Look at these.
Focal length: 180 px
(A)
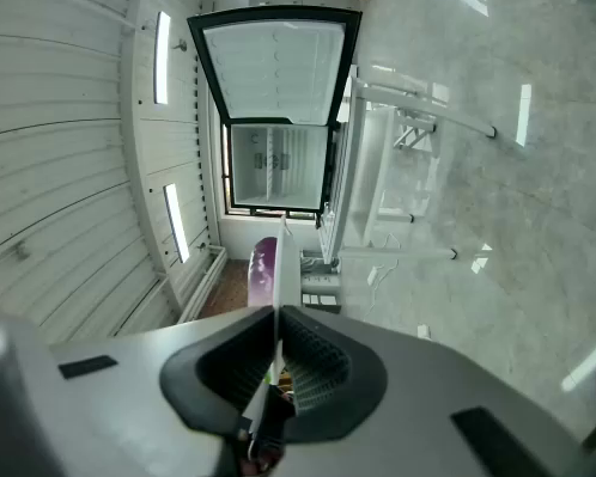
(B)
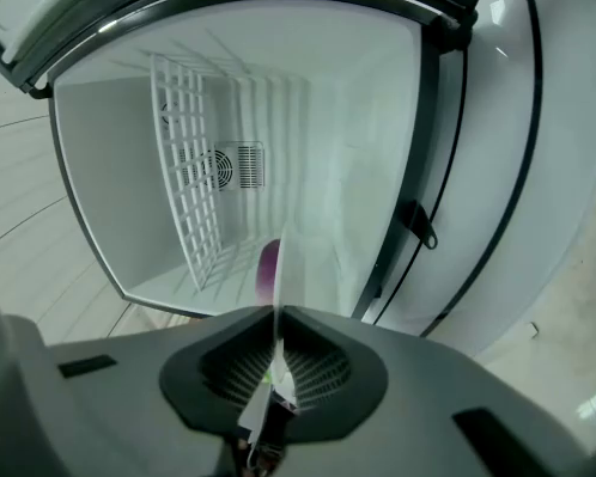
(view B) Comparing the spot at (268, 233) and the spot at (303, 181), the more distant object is the spot at (268, 233).
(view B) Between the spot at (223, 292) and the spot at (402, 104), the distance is 1.2ft.
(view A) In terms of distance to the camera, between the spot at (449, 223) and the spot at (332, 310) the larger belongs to the spot at (332, 310).
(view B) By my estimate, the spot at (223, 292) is 1.0ft from the camera.
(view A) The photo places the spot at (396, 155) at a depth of 5.0ft.
